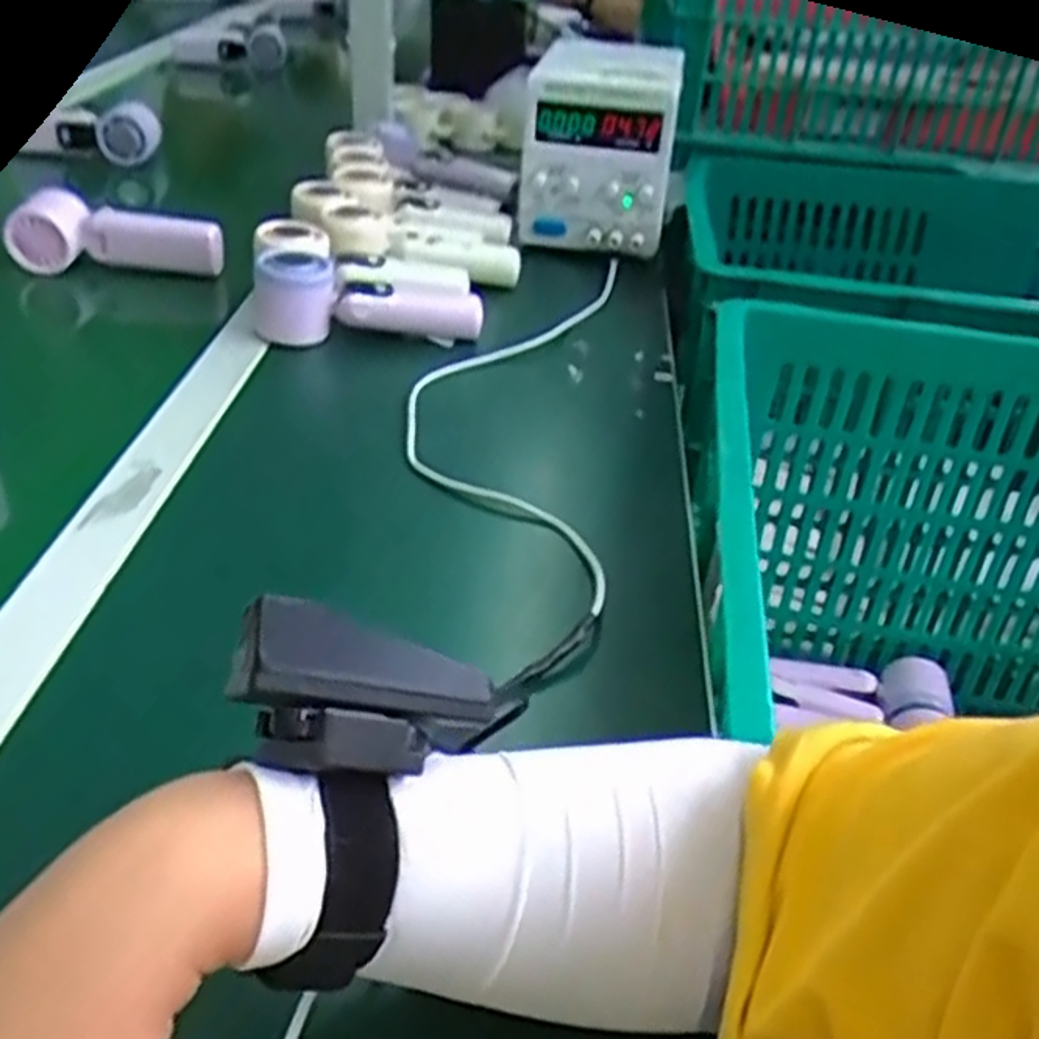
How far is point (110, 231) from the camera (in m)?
0.809
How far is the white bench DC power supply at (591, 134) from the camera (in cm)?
95.6
